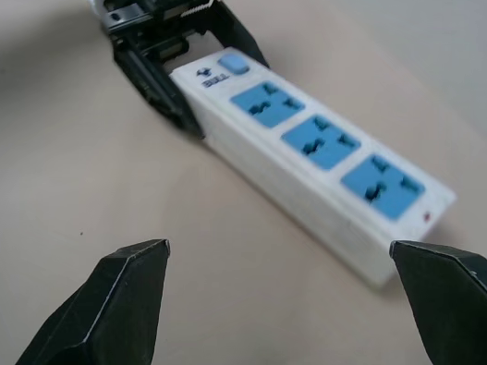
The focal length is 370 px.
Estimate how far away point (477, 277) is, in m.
0.069
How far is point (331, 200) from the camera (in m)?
0.193
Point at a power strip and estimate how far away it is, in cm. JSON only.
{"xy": [355, 194], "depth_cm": 19.4}
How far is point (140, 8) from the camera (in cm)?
23.5
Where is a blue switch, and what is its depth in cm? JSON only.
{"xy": [232, 61], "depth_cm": 24.9}
